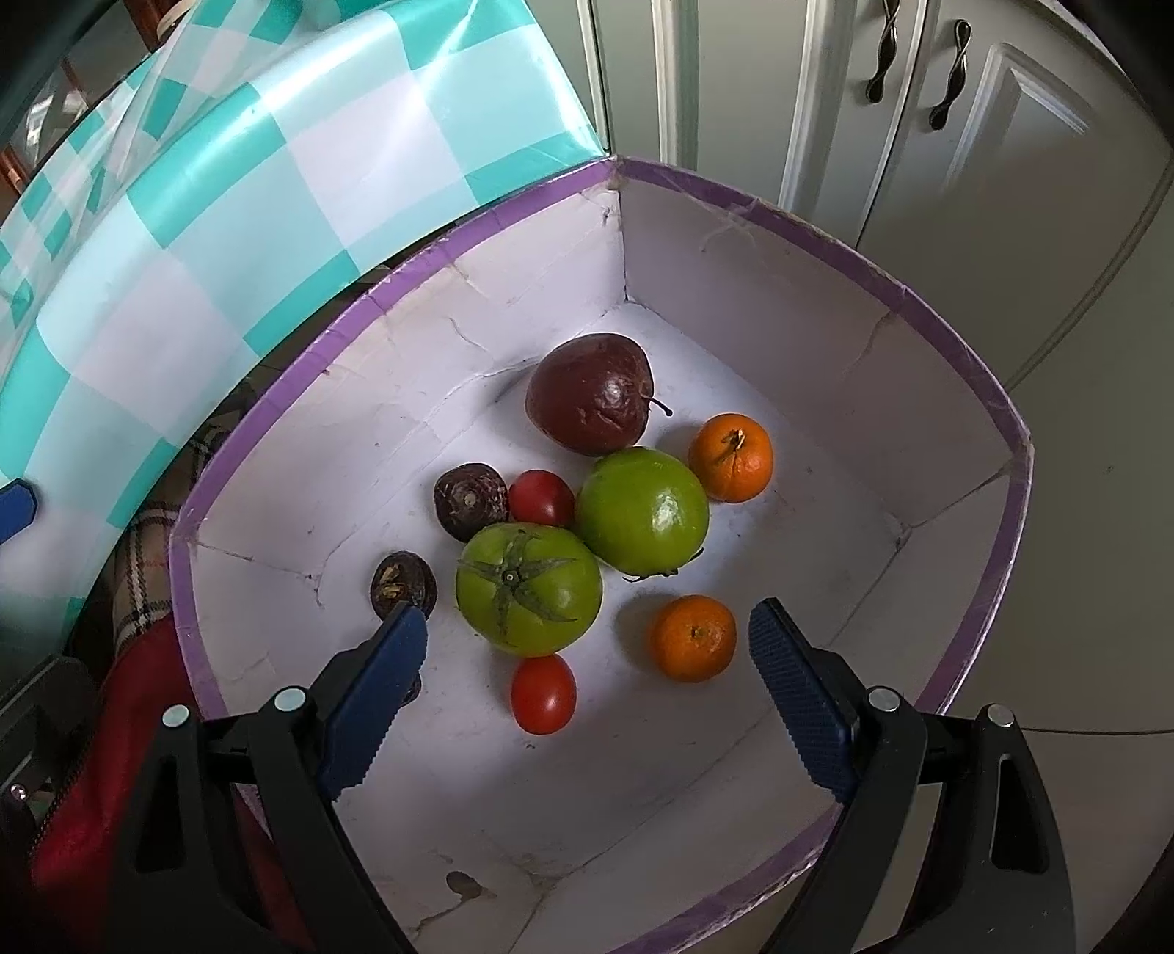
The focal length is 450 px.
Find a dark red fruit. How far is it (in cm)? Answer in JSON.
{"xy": [591, 393], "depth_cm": 20.1}
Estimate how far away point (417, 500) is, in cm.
25.5
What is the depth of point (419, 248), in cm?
16.8
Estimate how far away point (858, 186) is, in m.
0.317
